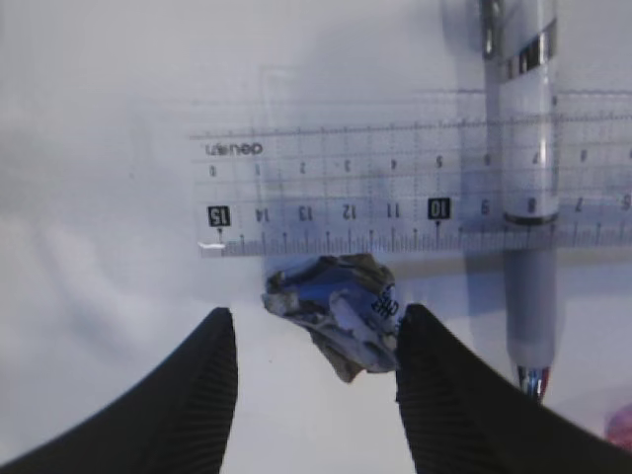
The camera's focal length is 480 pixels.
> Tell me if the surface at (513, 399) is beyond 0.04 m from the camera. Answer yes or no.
Yes.
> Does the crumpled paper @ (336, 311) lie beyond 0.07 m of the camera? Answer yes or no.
Yes.
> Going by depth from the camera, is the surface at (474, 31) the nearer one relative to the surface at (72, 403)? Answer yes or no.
Yes.
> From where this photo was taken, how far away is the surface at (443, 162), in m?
I'd estimate 0.111 m.
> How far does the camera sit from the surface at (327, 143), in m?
I'd say 0.108 m.
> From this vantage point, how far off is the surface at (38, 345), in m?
It's 0.167 m away.
